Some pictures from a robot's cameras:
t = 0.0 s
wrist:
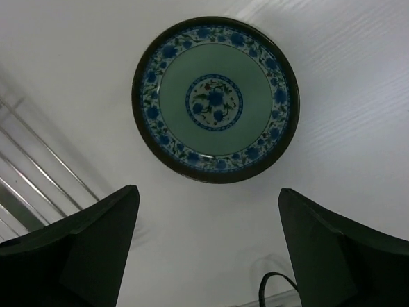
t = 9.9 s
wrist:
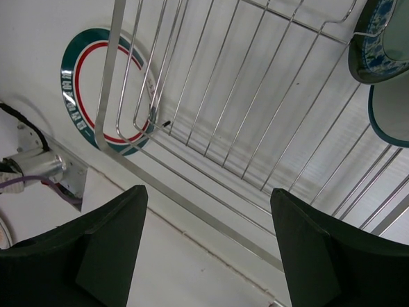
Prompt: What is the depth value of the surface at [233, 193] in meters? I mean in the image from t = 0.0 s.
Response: About 0.296 m

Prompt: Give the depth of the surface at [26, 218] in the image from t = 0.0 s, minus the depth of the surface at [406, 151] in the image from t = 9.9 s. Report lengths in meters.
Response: 0.097 m

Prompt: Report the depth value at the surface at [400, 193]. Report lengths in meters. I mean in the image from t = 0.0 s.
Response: About 0.258 m

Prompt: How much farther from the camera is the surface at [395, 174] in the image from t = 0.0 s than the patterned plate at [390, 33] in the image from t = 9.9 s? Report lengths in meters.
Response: 0.035 m

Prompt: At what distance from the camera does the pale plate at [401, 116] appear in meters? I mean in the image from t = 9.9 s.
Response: About 0.187 m

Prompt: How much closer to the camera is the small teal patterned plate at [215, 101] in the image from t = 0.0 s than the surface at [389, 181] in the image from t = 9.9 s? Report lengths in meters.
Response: 0.046 m

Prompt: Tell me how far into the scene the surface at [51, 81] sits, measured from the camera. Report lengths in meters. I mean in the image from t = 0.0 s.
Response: About 0.281 m

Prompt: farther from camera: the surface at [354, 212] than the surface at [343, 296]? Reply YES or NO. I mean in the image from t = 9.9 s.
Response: YES

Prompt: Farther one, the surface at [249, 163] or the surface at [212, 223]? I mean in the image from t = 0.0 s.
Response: The surface at [212, 223]

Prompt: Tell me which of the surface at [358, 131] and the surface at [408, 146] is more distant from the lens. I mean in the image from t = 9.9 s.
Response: The surface at [358, 131]

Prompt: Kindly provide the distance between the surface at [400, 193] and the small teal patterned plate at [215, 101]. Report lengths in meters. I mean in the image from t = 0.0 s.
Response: About 0.201 m

